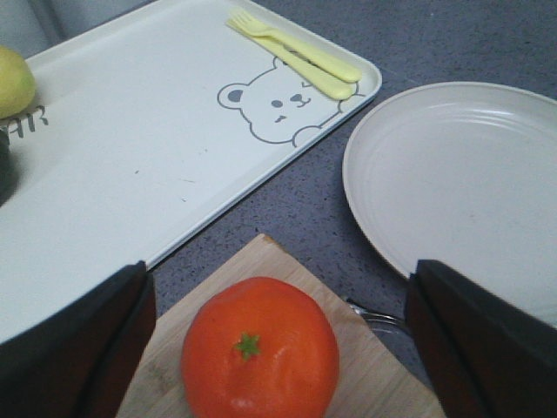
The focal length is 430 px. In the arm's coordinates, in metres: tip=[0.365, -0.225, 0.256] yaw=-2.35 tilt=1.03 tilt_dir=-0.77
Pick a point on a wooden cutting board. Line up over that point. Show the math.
Wooden cutting board: at (376, 387)
Going straight down, the gripper lands at: (273, 383)
Offset right in the image ≈ 0.052 m
Offset up in the image ≈ 0.012 m
Image right, in the arm's axes = (cos(yaw), sin(yaw)) = (cos(-2.35), sin(-2.35)) = (-0.703, -0.711)
Image up, in the arm's axes = (-sin(yaw), cos(yaw)) = (0.711, -0.703)
Move = offset right · image right + offset up · image up = 0.052 · (-0.703, -0.711) + 0.012 · (0.711, -0.703) = (-0.028, -0.045) m
Target = tip + move = (0.365, -0.225) + (-0.028, -0.045) = (0.337, -0.270) m
Distance to move = √((-0.028)² + (-0.045)²) = 0.053 m
Already lined up (within 0.02 m)? 0.053 ≥ 0.02, so no
